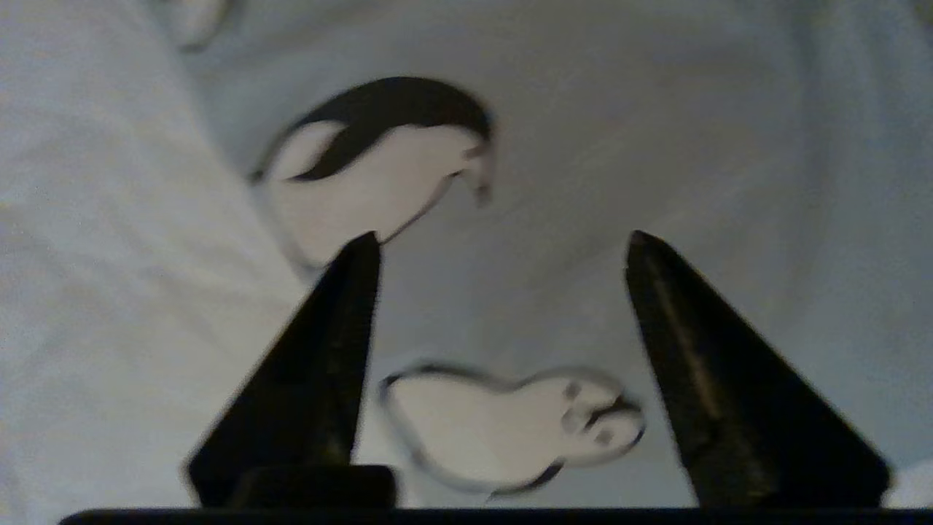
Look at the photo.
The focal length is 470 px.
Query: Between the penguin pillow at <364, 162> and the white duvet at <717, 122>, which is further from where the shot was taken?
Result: The penguin pillow
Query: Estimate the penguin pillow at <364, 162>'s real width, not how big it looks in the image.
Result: 2.1 in
